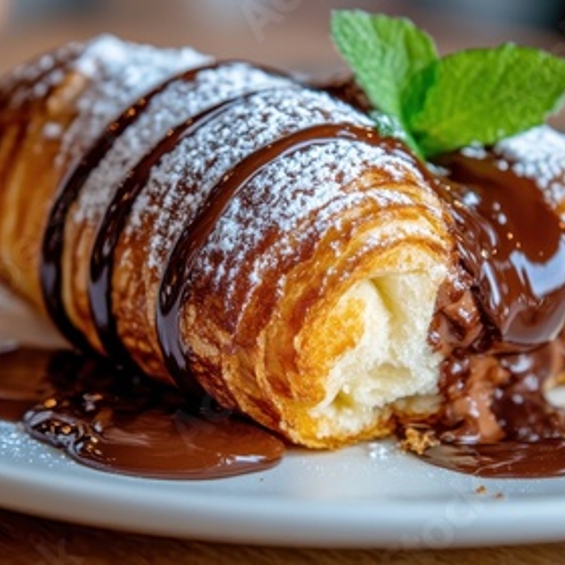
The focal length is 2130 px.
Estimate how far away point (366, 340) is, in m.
0.353
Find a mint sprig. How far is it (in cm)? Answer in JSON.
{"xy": [446, 83], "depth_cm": 38.8}
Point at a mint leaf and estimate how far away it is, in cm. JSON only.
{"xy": [489, 97], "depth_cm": 38.5}
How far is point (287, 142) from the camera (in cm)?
35.9
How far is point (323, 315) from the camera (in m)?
0.345
